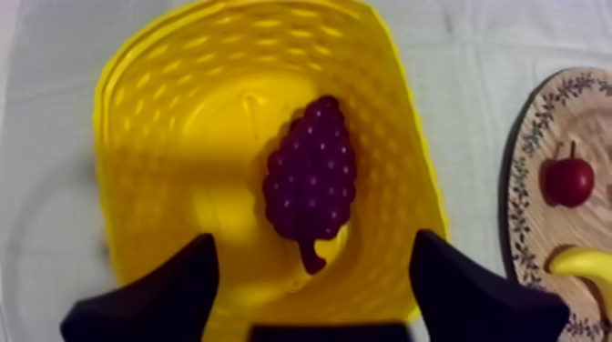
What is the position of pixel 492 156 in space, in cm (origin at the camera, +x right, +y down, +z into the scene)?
(17.8, -1.6, 30.4)

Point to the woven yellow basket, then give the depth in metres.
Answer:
[155,118], 0.260 metres

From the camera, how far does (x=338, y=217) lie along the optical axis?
0.812 feet

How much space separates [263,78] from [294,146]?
0.088 metres

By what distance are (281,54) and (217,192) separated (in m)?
0.129

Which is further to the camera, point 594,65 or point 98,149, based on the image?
point 594,65

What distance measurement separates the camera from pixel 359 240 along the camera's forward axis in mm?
286

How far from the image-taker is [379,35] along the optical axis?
0.206 meters

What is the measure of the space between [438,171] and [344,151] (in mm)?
103

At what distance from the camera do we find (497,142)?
1.002ft

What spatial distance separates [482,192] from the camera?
0.983 ft

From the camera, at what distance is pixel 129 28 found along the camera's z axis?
0.321 m

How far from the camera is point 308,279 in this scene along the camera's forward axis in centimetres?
28.8

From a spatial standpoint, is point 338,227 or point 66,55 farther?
point 66,55

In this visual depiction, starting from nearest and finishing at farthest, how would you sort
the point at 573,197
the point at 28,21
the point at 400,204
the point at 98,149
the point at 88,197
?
the point at 98,149
the point at 400,204
the point at 573,197
the point at 88,197
the point at 28,21

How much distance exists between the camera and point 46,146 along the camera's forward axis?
0.305 metres

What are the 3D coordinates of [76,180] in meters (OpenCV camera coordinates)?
(-0.231, 0.007, 0.301)

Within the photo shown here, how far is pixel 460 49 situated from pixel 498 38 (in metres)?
0.055
